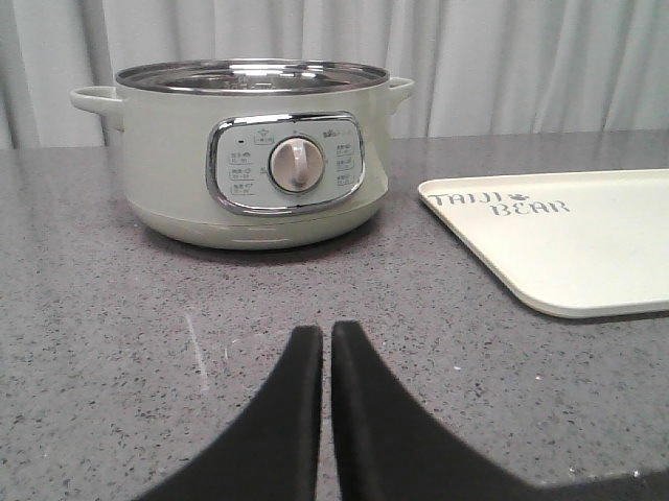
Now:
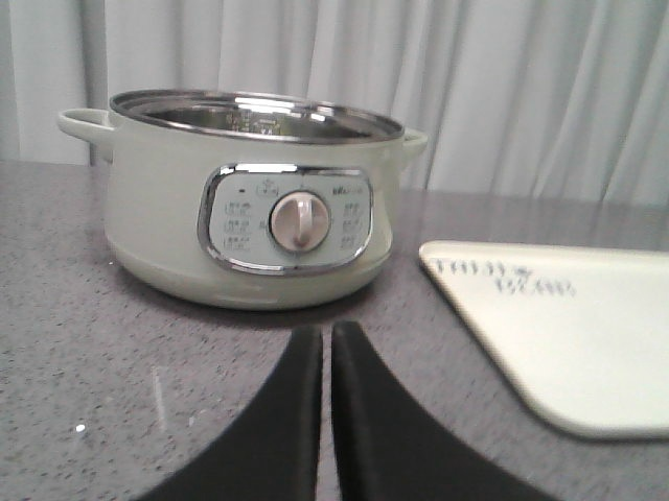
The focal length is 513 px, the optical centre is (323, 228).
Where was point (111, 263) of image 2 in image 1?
[135, 225]
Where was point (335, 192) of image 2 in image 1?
[325, 135]
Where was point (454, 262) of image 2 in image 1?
[452, 196]
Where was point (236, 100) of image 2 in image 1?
[231, 67]
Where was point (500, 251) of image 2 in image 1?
[497, 182]
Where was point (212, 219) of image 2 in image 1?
[218, 170]
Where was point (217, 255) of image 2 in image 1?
[226, 201]
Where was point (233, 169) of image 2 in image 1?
[231, 123]
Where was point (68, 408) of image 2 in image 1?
[115, 337]
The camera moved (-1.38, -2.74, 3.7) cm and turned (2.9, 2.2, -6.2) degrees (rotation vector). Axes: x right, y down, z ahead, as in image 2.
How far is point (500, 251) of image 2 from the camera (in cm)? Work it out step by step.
Same point in image 1: (497, 182)
Lens distortion: small
Without the rotation = (497, 182) rotated by (-2.9, -2.2, 6.2) degrees = (477, 226)
Disparity in y = 226 - 251 = -25 px
Pixels from centre = 226 - 228 = -2 px
Depth = (focal length * move down - pixels from centre * move ahead) / disparity = (513 * (-2.74) - (-2) * 3.7) / (-25) = (-1405.62 - (-7.4)) / (-25) = -1398.22 / (-25) = 55.9 cm
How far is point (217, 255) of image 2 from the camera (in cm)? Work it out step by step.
Same point in image 1: (226, 201)
Lens distortion: small
Without the rotation = (226, 201) rotated by (-2.9, -2.2, 6.2) degrees = (208, 215)
Disparity in y = 215 - 255 = -40 px
Pixels from centre = 215 - 228 = -13 px
Depth = (focal length * move down - pixels from centre * move ahead) / disparity = (513 * (-2.74) - (-13) * 3.7) / (-40) = (-1405.62 - (-48.1)) / (-40) = -1357.52 / (-40) = 33.9 cm
